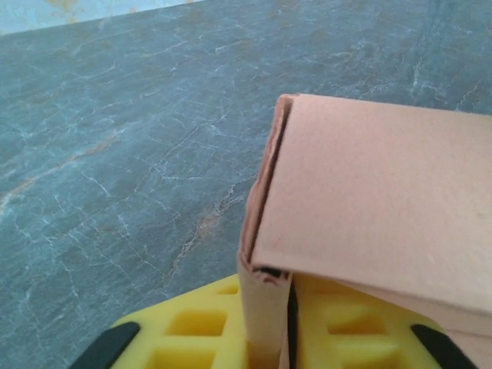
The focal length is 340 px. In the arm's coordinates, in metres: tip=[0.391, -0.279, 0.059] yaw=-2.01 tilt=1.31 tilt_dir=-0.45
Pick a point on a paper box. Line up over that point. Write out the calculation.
Paper box: pixel (409, 205)
Spot straight below the gripper: (274, 288)
Error right in the picture ≈ 0.023 m
Error up in the picture ≈ -0.007 m, ignoring height (the point only appears above the landing spot because of the viewpoint)
Picture right, in the arm's axes = (cos(yaw), sin(yaw)) = (cos(-2.01), sin(-2.01)) = (-0.425, -0.905)
Picture up, in the arm's axes = (-sin(yaw), cos(yaw)) = (0.905, -0.425)
Move = error right × picture right + error up × picture up = 0.023 × (-0.425, -0.905) + (-0.007) × (0.905, -0.425) = (-0.016, -0.018) m
New position = tip + move = (0.391, -0.279) + (-0.016, -0.018) = (0.375, -0.297) m
Length of the move = √((-0.016)² + (-0.018)²) = 0.024 m
Already lined up (within 0.02 m)? 0.024 ≥ 0.02, so no
